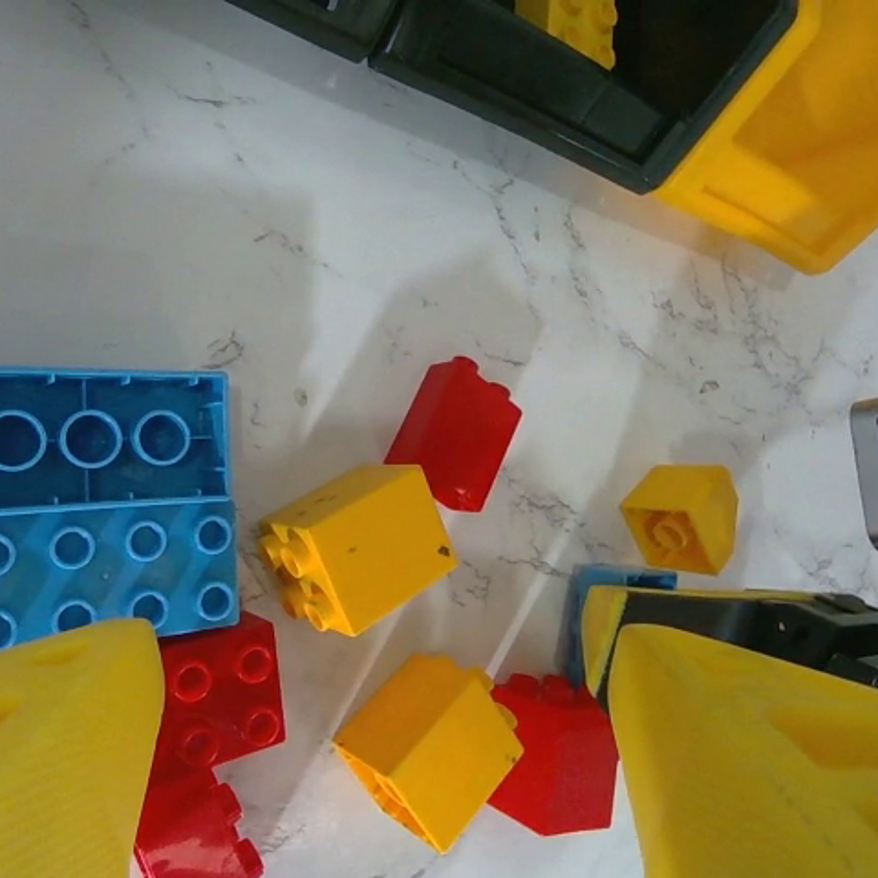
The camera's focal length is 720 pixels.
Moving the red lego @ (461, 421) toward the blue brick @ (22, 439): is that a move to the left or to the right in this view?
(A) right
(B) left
(B)
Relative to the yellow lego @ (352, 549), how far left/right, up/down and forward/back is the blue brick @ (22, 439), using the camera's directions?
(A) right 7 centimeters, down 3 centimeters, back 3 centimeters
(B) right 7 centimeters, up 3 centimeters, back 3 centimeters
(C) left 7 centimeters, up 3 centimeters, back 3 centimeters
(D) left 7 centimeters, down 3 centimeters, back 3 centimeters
(C)
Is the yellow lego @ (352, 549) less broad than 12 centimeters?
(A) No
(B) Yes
(B)
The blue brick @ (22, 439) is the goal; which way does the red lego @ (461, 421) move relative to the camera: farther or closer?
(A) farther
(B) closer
(B)
